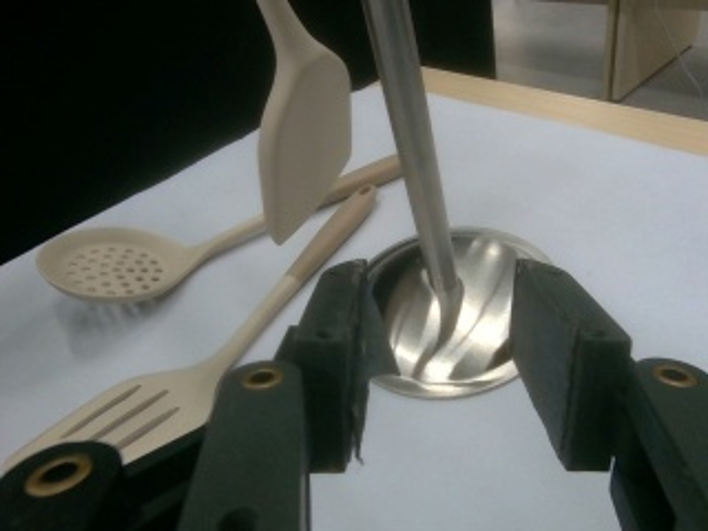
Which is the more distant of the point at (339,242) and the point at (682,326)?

point at (339,242)

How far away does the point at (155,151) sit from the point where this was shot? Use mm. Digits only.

1004

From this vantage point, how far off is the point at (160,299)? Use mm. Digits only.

395

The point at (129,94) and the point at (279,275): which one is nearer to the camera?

point at (279,275)

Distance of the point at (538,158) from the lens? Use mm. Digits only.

406

